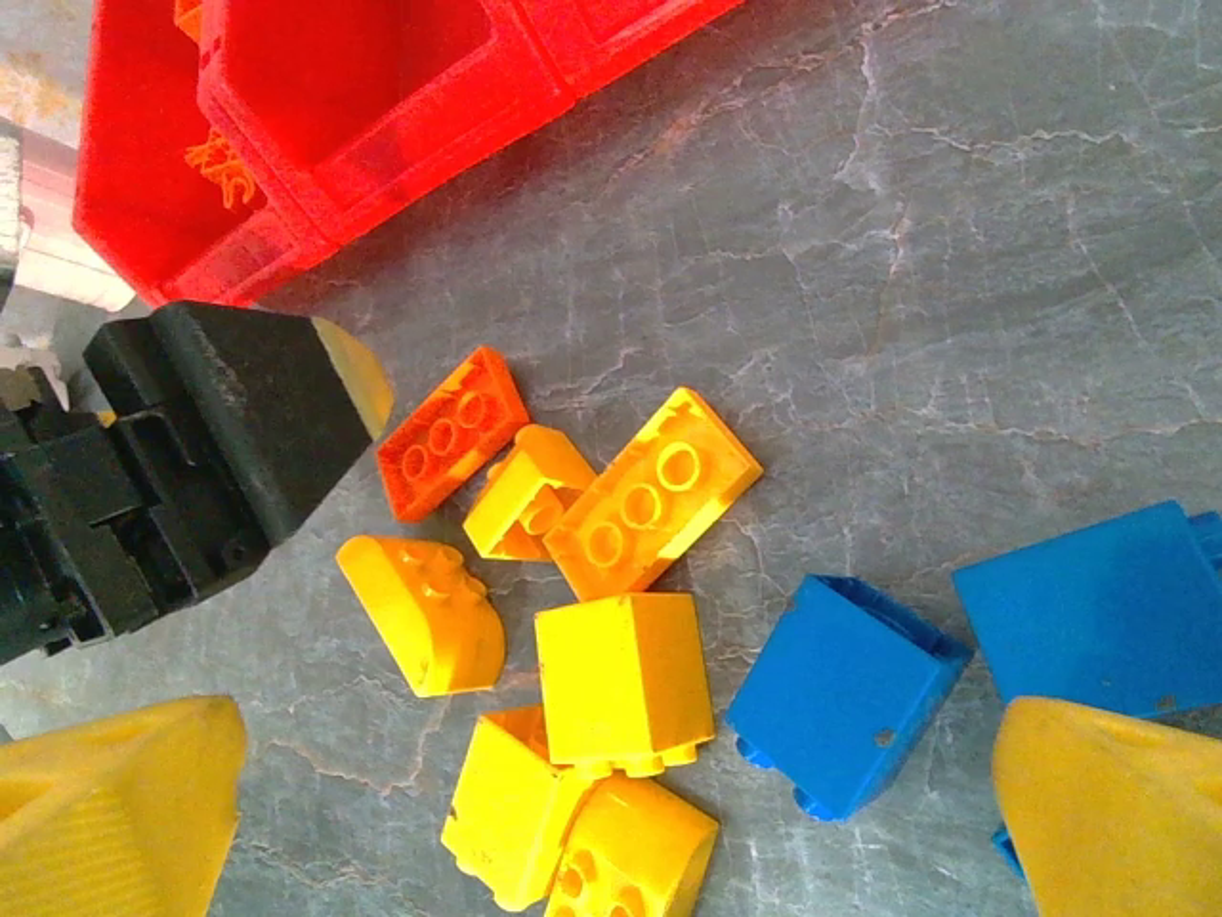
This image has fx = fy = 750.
Q: If this image had been mistakenly mirrored left-to-right, on which side of the blue brick at (846, 686) would the yellowish lego at (434, 619) appear, right or left?
A: right
Q: To slide the blue brick at (846, 686) until it touches the yellowish lego at (434, 619), which way, left or right, must the blue brick at (846, 686) be pushed as seen in the image?
A: left
